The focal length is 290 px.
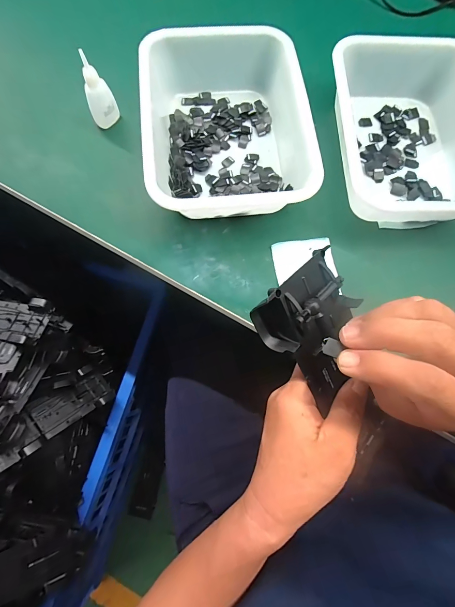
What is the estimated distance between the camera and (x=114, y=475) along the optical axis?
0.705 meters

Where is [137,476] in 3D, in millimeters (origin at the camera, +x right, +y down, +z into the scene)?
(-281, 541, 906)

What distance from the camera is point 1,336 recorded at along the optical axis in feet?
1.591

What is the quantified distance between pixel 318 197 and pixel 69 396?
0.513 m

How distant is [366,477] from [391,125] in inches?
17.39

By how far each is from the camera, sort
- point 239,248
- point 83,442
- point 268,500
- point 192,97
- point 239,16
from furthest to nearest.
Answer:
1. point 83,442
2. point 239,16
3. point 192,97
4. point 239,248
5. point 268,500

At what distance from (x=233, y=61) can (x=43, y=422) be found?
600 mm

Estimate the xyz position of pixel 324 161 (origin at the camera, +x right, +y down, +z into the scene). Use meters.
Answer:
(0.118, -0.173, 0.352)

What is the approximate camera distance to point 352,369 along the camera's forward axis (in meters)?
0.164

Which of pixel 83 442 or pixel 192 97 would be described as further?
pixel 83 442

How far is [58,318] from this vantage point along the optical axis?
54.9 centimetres

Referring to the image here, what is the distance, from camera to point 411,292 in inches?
13.93

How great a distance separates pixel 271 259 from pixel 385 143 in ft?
0.771

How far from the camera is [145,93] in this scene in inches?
12.65

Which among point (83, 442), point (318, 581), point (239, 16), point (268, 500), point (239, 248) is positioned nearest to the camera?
point (268, 500)

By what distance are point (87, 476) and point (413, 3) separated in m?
0.991

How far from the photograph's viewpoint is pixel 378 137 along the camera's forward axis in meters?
0.393

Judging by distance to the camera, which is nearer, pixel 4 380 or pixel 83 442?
pixel 4 380

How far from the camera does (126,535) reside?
0.889 meters

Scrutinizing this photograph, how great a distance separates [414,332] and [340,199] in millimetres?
249

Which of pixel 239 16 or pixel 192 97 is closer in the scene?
pixel 192 97

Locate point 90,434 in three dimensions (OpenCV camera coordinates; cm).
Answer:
(-26.8, 25.6, 56.6)

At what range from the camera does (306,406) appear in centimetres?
19.8
